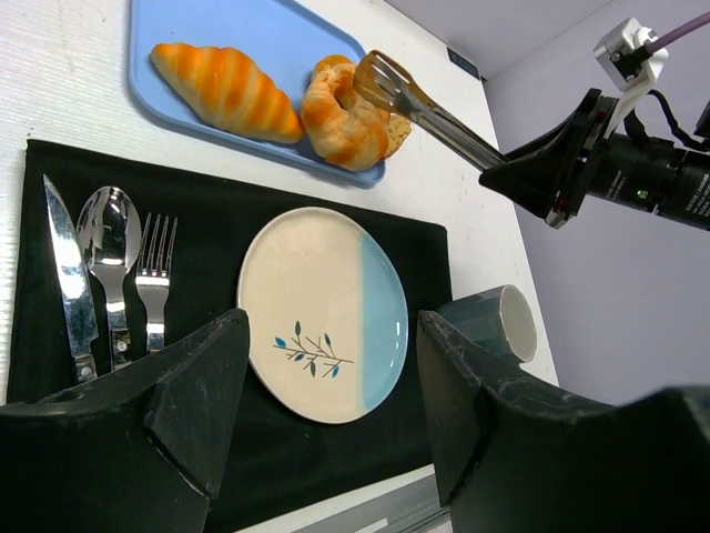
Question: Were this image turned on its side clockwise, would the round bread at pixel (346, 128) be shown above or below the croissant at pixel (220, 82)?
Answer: below

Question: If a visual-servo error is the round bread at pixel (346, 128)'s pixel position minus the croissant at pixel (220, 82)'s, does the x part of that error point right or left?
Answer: right

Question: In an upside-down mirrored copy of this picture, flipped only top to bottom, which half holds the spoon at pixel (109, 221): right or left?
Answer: left

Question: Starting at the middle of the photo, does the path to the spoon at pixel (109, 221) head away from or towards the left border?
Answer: towards

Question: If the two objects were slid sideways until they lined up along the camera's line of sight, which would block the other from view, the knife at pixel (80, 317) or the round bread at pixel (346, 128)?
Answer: the knife

